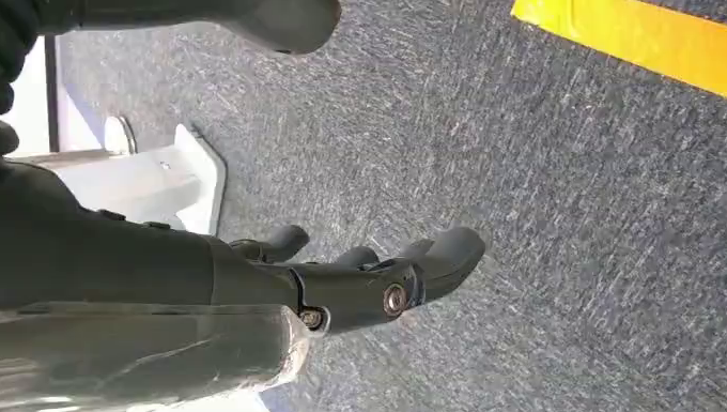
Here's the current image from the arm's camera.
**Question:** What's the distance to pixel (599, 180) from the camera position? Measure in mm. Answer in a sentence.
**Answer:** In camera coordinates, pixel (599, 180) has a depth of 522 mm.

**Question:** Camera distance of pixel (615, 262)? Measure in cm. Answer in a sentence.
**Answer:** From the lens, pixel (615, 262) is about 52.7 cm away.

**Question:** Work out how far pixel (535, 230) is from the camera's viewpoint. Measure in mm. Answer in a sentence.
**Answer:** Seen from the camera, pixel (535, 230) lies at a depth of 587 mm.

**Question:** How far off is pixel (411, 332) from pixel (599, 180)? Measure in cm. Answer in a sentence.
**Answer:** Measured in 3D, the distance from pixel (599, 180) to pixel (411, 332) is 38.7 cm.

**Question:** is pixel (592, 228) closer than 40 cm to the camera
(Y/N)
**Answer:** N

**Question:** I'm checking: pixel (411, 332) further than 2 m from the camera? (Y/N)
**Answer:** N

